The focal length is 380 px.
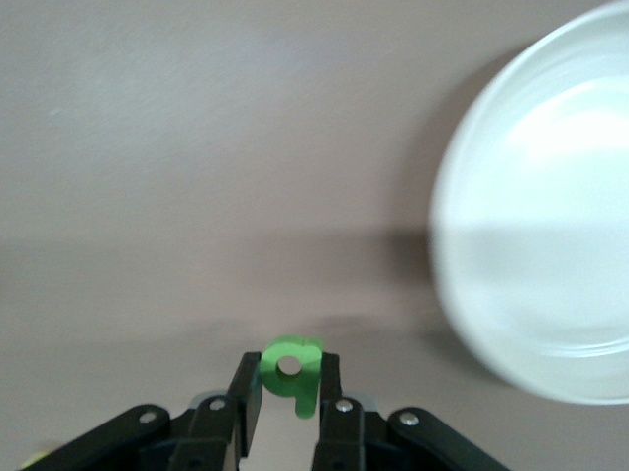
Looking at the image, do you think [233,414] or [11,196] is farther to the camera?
[11,196]

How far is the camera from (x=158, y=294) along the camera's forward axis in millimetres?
215

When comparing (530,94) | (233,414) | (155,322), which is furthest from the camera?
(155,322)

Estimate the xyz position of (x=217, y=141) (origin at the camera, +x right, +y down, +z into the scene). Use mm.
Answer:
(-51, -49, 201)

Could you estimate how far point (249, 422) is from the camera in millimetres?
132

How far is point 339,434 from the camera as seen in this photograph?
4.01 inches

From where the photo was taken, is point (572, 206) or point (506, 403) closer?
point (572, 206)

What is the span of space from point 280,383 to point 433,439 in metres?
0.07

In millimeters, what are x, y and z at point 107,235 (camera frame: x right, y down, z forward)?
(-113, 0, 209)

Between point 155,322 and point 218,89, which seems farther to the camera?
point 155,322

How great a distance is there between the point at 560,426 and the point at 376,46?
246 millimetres

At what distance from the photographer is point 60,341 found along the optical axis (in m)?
0.22

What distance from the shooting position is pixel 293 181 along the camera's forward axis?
0.20 meters

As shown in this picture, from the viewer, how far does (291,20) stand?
0.19m

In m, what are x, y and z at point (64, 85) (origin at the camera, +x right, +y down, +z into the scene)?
(-0.128, -0.077, 0.196)

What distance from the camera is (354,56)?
194mm

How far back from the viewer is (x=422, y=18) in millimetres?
192

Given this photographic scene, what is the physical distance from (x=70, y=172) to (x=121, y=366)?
0.11 metres

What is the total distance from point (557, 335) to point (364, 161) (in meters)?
0.15

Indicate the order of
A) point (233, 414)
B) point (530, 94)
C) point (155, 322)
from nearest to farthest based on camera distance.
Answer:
point (233, 414) → point (530, 94) → point (155, 322)

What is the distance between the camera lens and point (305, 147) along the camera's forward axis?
202 mm

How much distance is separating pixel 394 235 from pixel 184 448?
14.8cm

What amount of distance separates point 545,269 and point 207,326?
190 mm
